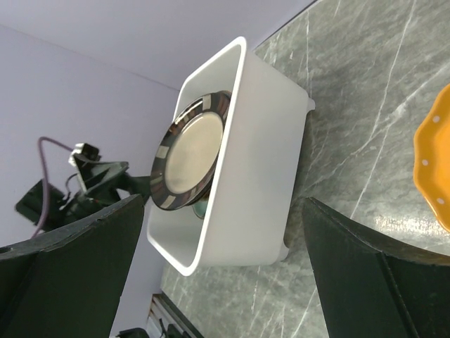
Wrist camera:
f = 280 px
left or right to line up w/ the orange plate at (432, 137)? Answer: right
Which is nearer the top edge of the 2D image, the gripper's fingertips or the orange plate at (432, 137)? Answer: the orange plate at (432, 137)
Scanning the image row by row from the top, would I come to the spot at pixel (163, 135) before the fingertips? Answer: yes
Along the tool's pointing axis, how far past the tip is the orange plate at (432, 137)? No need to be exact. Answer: ~0.13 metres
